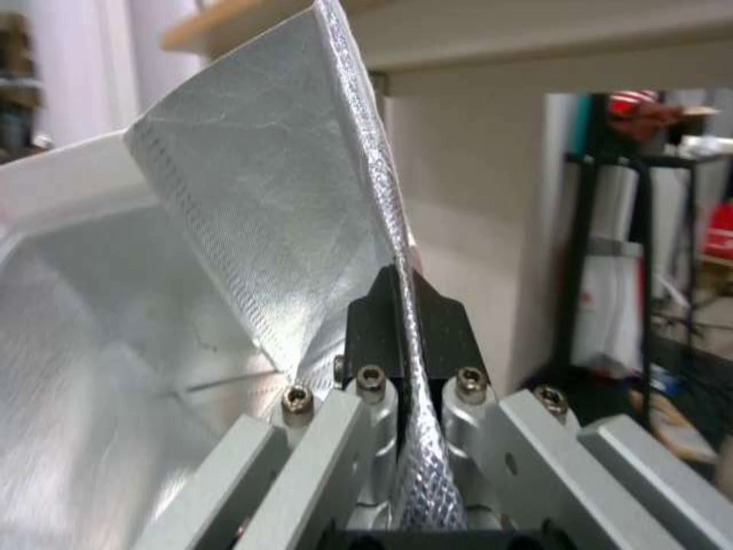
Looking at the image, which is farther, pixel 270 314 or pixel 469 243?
pixel 469 243

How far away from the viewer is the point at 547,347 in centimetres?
113.8

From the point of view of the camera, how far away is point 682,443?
0.86 meters

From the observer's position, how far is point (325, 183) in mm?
190

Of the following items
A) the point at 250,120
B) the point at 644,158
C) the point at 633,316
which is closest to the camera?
the point at 250,120

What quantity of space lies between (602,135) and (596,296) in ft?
1.07

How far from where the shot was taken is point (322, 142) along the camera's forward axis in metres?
0.18

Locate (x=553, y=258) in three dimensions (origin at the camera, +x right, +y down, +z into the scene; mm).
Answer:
(521, -37, 1044)

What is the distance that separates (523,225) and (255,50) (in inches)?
33.92

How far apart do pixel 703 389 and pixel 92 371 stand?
1418mm

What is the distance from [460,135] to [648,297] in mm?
538

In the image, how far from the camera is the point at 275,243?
0.20 metres

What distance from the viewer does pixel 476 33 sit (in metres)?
0.30

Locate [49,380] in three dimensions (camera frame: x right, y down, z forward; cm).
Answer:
(-17.2, 4.2, 19.6)

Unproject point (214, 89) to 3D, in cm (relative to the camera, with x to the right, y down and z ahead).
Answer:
(-7.5, -6.8, 17.9)

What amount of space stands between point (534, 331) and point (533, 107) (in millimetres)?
473

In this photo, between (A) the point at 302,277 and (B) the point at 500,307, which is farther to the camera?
(B) the point at 500,307

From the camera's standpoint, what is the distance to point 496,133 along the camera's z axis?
36.57 inches

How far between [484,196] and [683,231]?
51.3 cm

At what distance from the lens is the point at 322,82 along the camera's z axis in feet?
0.57

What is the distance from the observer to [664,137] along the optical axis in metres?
0.83

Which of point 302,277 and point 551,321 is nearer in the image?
point 302,277

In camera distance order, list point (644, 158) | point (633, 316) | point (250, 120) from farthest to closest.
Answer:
point (633, 316), point (644, 158), point (250, 120)
